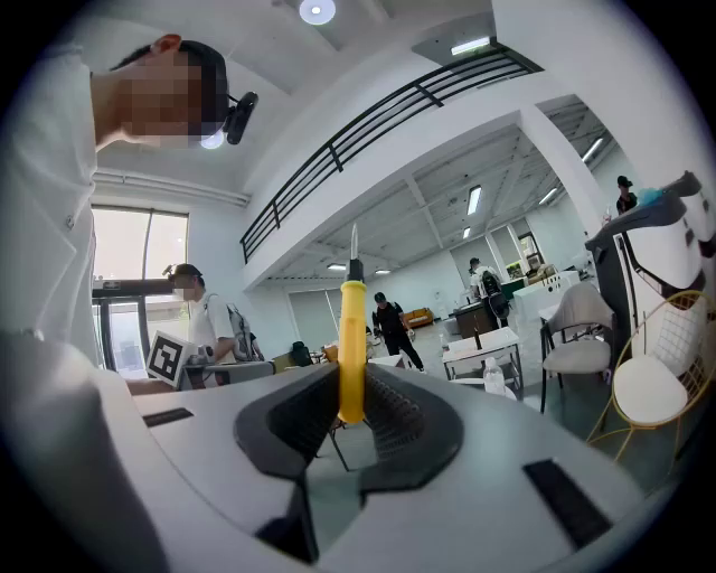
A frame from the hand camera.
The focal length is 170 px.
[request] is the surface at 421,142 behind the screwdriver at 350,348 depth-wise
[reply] Yes.
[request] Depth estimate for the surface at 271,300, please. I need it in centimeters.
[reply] The depth is 402.4 centimeters.
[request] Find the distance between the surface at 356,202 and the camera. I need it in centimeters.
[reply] It's about 188.8 centimeters away.
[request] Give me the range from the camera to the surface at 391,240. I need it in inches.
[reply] Around 162.5 inches.
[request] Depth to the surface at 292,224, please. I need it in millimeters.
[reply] Somewhere near 2424 millimeters.
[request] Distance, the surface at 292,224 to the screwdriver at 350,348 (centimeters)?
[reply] Roughly 268.9 centimeters.
